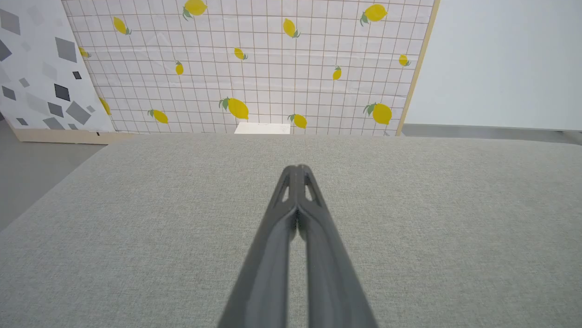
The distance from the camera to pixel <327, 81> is 85.8 centimeters.
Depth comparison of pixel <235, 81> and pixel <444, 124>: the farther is pixel <444, 124>.
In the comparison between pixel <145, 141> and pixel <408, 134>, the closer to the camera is pixel <145, 141>.
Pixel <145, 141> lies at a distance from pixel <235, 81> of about 52.6 centimeters.
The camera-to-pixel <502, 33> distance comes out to 90.7 centimeters.
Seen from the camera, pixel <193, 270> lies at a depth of 21.2 centimeters.
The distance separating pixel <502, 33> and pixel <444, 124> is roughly 45.0 centimeters.
